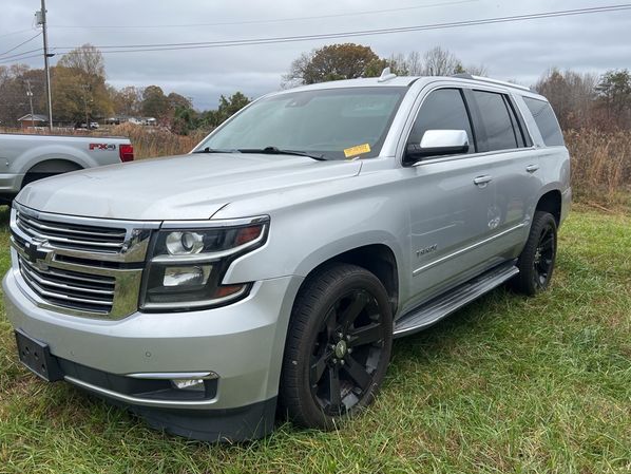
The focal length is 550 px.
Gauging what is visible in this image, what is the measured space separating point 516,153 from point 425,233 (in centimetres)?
171

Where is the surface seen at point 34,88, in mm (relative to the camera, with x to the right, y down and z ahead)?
(-32670, -17283, 63200)

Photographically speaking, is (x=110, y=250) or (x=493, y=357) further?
(x=493, y=357)

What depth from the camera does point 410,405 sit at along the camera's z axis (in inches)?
112

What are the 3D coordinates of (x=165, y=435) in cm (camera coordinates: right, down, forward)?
(-70, 92, 254)

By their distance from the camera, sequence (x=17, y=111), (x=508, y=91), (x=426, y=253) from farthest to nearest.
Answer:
1. (x=17, y=111)
2. (x=508, y=91)
3. (x=426, y=253)

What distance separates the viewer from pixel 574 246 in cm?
680

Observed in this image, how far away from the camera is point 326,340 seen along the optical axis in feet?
8.49

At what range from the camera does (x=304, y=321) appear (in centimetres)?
237

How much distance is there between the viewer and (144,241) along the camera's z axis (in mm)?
2082

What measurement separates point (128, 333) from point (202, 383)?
0.36m

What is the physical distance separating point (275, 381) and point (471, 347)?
72.7 inches

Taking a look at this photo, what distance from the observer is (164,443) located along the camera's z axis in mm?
2483

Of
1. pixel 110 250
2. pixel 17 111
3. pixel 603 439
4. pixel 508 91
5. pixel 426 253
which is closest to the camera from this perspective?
pixel 110 250

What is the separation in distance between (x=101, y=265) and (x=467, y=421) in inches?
73.5

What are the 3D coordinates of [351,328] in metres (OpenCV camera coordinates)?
(0.18, 0.46, 2.72)

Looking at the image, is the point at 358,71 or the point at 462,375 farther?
the point at 358,71

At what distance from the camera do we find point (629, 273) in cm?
552

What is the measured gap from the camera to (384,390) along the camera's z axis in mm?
3050

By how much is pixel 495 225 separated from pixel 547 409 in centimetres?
151

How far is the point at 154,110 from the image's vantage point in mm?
59600

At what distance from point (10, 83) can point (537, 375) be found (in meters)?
71.6

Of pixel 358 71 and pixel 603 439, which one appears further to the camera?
pixel 358 71
